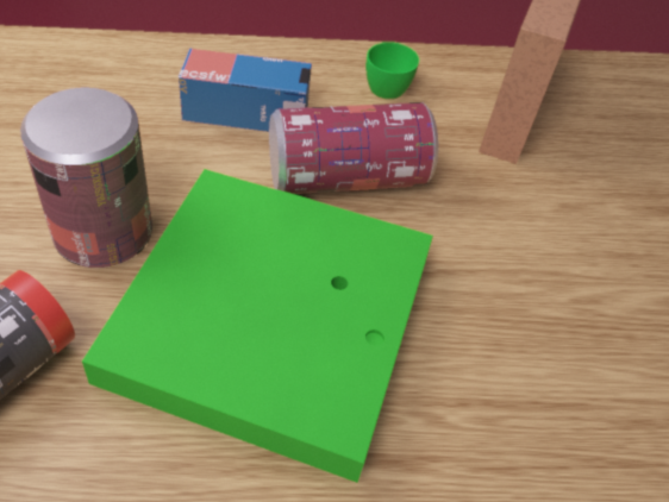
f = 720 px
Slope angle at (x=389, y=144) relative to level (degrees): 45°
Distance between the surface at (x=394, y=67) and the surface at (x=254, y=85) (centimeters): 15.8cm
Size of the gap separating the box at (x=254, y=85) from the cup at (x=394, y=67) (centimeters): 5.7cm
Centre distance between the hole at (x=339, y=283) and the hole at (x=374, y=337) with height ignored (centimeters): 4.8cm
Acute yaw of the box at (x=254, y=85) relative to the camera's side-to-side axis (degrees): 6°
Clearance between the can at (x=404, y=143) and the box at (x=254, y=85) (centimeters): 2.1cm
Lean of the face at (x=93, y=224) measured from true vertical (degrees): 0°
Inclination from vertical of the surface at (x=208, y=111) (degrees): 0°
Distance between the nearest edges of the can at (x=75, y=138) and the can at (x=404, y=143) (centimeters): 9.7cm
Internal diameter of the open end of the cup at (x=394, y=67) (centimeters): 4.4cm
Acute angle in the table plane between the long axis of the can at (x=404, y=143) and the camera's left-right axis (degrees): 10°
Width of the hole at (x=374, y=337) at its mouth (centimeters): 1.2cm
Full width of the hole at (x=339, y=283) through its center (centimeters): 1.2cm
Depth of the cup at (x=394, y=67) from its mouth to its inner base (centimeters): 2.7cm
